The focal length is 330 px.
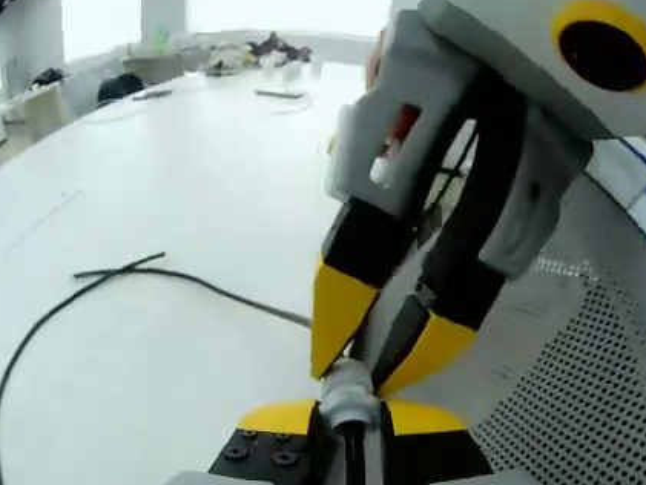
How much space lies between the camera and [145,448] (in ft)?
0.66

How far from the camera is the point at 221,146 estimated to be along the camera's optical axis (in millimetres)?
649

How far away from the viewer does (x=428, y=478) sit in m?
0.06

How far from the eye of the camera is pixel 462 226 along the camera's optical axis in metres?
0.10

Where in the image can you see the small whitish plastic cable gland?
[347,395]

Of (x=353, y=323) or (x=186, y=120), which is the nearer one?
(x=353, y=323)

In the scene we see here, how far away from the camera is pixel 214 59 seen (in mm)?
1309

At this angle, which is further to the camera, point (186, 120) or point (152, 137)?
point (186, 120)

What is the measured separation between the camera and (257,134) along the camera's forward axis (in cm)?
70.9

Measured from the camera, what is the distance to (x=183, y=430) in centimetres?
22.1

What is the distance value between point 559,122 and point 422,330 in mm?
88

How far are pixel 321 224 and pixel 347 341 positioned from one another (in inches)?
13.99

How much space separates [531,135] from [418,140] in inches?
1.66

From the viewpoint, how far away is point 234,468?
0.211 ft

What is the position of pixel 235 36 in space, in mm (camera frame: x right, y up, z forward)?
(-721, 1633, 2135)

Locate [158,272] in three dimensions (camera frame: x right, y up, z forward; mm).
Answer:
(-201, -35, 359)

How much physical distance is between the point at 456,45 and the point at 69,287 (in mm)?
458

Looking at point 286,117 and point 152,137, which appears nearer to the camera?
point 152,137
